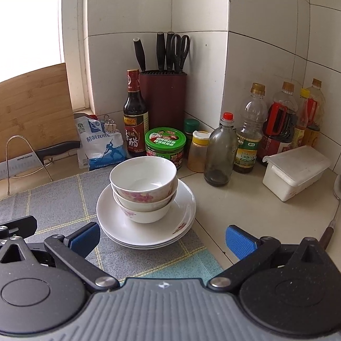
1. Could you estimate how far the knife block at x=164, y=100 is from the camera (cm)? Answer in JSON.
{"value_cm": 51}
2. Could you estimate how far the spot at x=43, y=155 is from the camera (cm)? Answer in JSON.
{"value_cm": 43}
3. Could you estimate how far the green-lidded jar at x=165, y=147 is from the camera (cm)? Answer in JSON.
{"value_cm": 46}
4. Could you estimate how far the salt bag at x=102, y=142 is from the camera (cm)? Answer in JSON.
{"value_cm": 50}
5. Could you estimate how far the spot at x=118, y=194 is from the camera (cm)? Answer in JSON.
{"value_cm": 29}
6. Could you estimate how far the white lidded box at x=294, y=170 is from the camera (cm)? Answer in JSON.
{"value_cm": 40}
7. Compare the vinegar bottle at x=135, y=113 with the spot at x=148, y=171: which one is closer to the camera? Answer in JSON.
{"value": "spot at x=148, y=171"}
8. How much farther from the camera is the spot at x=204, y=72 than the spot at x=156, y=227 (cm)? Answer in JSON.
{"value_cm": 11}
